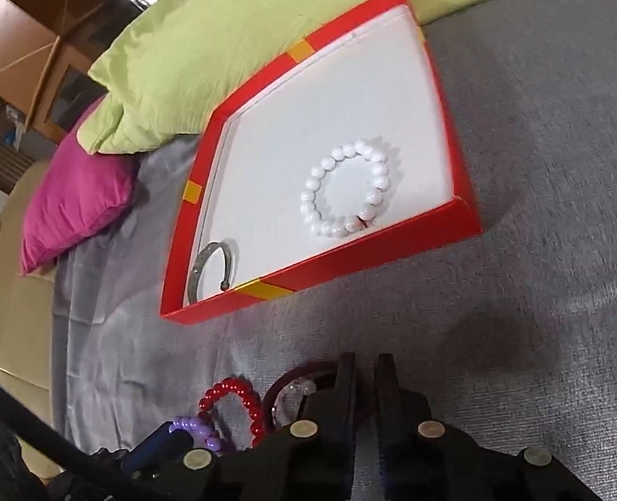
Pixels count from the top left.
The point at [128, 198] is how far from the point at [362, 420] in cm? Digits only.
54.8
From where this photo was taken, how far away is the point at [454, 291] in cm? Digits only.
14.1
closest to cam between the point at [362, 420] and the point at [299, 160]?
point at [362, 420]
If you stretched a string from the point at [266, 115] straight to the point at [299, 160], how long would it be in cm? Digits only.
12.0
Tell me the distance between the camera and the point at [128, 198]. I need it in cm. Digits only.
53.6
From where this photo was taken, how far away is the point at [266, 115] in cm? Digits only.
34.5
